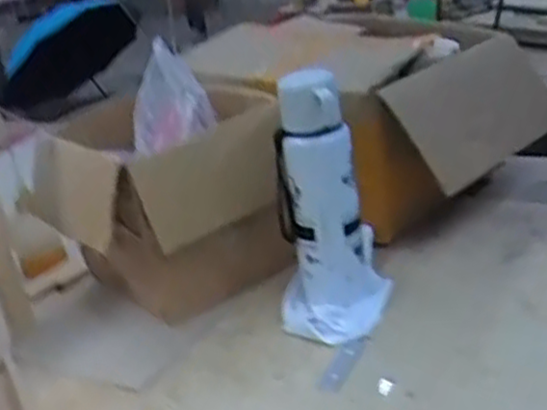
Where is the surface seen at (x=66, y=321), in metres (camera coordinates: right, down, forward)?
(-0.239, 0.135, 0.887)

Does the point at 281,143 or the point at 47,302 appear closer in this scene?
the point at 281,143

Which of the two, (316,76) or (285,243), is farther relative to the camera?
(285,243)

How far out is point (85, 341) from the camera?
83.6 cm

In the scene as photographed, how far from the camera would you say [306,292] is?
32.45 inches

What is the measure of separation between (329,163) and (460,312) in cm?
21.4

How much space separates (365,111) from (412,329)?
23.0cm

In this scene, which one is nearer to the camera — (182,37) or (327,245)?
(327,245)

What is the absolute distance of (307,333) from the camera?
775 mm

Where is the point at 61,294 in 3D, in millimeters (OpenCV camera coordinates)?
(-270, 114, 974)

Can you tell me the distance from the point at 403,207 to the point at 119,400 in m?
0.371

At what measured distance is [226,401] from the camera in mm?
705

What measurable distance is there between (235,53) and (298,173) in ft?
1.489

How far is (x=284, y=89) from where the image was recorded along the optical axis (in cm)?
74.7

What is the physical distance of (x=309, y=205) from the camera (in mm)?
778

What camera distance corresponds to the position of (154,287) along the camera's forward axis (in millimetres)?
845

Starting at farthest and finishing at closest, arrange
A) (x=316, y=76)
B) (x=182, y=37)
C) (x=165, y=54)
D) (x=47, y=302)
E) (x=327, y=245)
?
1. (x=182, y=37)
2. (x=47, y=302)
3. (x=165, y=54)
4. (x=327, y=245)
5. (x=316, y=76)

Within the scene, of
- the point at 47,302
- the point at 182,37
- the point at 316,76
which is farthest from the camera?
the point at 182,37

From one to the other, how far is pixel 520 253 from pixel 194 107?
415 millimetres

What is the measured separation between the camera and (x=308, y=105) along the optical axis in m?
0.739

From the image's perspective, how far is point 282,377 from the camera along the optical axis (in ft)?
2.388

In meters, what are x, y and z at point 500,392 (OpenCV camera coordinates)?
(0.203, 0.167, 0.671)

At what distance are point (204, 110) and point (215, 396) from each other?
32.5 centimetres
